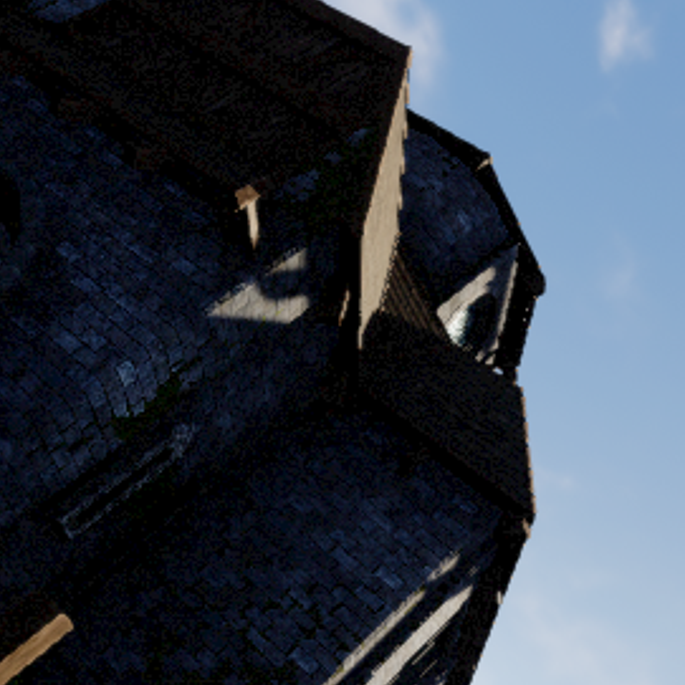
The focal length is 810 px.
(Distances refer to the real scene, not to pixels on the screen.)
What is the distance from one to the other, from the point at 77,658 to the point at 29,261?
14.5ft

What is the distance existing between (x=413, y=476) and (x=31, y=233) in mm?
5359

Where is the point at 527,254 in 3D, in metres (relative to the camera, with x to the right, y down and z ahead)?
(3.52, -1.53, 15.95)

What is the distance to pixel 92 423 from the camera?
26.3 ft

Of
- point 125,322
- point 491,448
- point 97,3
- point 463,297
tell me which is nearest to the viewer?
point 125,322

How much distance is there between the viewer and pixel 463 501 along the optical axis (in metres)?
10.4

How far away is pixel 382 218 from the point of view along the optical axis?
11.6 meters

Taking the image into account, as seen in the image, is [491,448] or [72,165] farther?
[491,448]

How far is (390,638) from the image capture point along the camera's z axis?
9686mm

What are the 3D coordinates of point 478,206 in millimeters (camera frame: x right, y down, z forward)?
(2542, -2352, 15752)

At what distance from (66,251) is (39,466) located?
253 cm

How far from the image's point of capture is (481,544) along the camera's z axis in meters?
10.6

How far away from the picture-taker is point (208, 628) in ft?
30.2

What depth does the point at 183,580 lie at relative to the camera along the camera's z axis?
964 cm

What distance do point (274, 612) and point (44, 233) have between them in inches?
193

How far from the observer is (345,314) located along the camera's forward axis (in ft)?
34.0

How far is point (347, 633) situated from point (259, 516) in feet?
6.53

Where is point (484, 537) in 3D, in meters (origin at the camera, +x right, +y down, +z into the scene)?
(1.92, 2.64, 10.57)

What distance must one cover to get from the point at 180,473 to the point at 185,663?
233 cm

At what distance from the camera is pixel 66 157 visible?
33.7ft

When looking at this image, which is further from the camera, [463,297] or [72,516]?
[463,297]

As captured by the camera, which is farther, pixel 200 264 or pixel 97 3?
pixel 97 3

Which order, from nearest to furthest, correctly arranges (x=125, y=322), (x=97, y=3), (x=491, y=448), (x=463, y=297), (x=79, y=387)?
(x=79, y=387), (x=125, y=322), (x=491, y=448), (x=97, y=3), (x=463, y=297)
